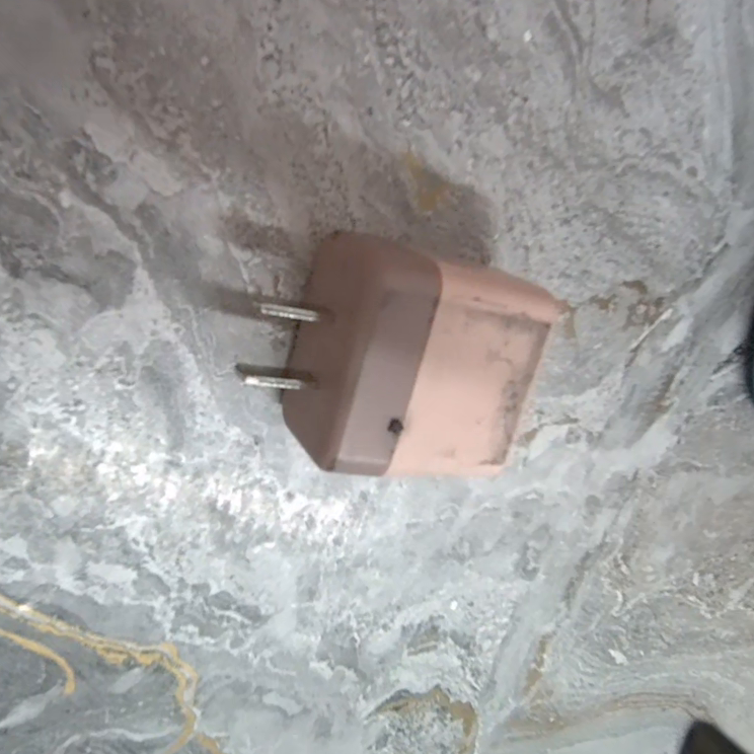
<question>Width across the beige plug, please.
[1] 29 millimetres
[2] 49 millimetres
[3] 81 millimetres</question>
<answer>2</answer>
